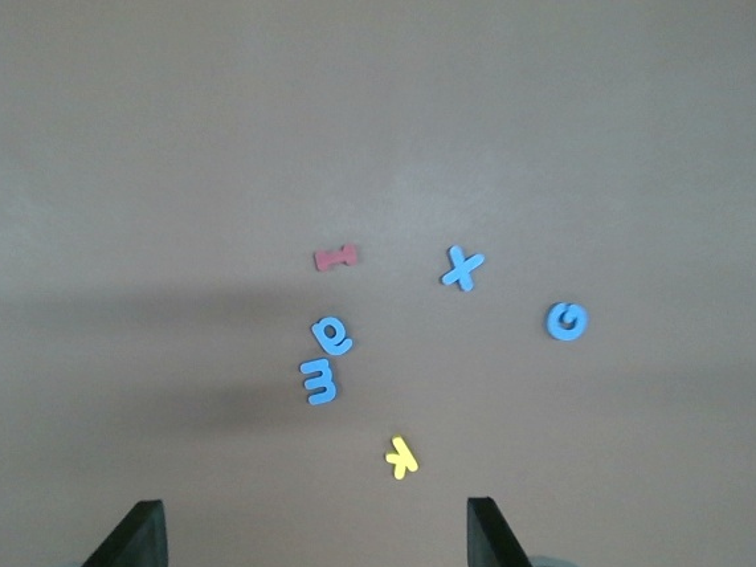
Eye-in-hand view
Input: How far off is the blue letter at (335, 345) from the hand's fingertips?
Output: 27.2 cm
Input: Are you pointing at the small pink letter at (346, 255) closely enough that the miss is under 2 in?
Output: no
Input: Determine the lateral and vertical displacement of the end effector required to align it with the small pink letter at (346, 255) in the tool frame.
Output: right 0.9 cm, then up 8.3 cm
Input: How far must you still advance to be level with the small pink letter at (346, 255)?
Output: 27.2 cm
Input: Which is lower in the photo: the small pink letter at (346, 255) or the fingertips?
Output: the fingertips
